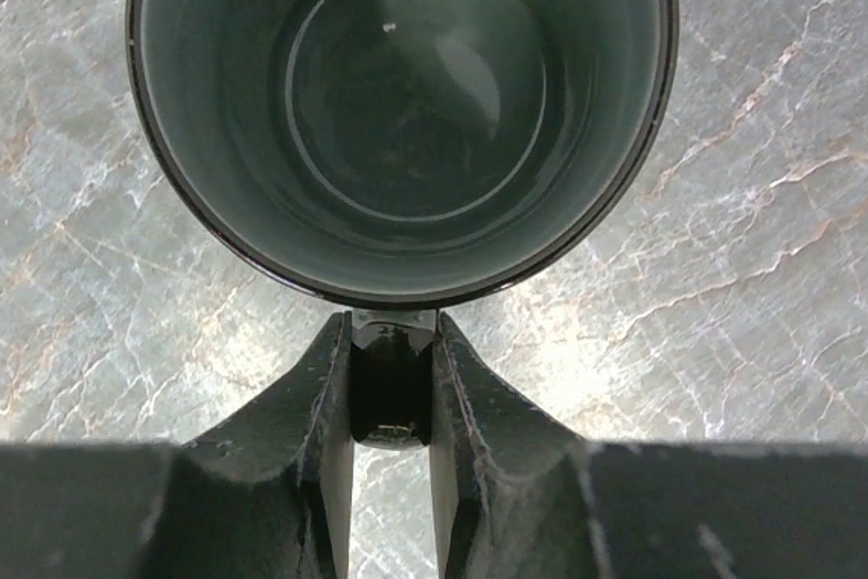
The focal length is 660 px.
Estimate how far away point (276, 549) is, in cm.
5.3
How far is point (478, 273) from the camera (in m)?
0.11
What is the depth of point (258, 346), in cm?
21.6
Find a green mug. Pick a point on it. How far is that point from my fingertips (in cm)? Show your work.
Where the fingertips would meet: at (393, 326), depth ≈ 15.0 cm
Green mug: at (442, 121), depth ≈ 14.8 cm
Forward = object depth − fingertip depth = 14.8 − 15.0 = -0.2 cm
Right of the fingertips ≈ 1.1 cm
Down from the fingertips ≈ -4.6 cm
Total distance = √(forward² + right² + down²) = √((-0.2)² + 1.1² + (-4.6)²) = 4.7 cm
